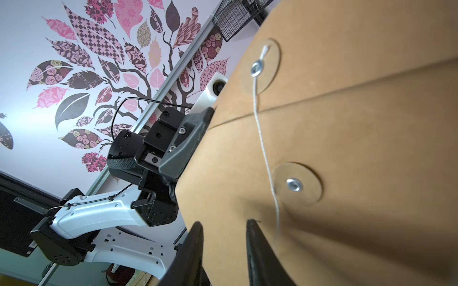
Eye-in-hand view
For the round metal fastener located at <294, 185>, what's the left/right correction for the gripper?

3 cm right

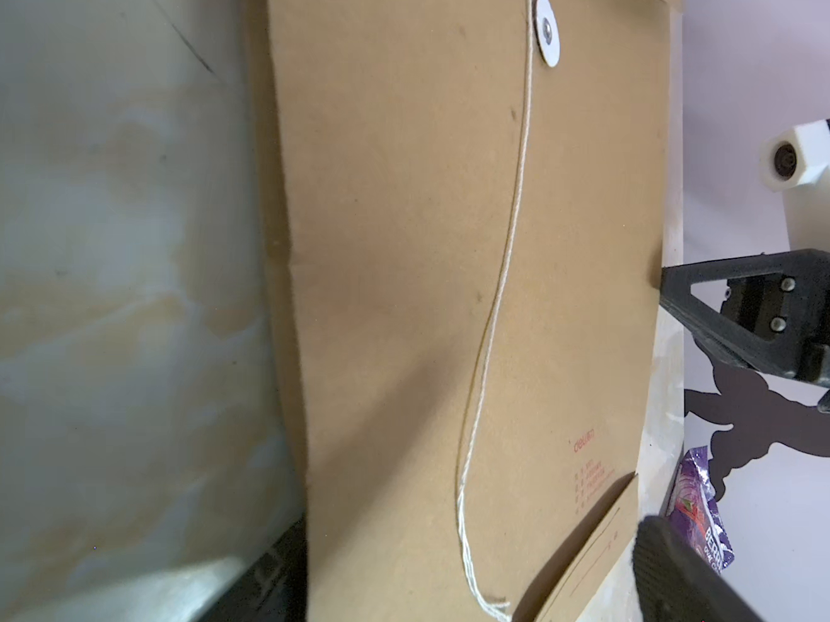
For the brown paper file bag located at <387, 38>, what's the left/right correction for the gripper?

2 cm left

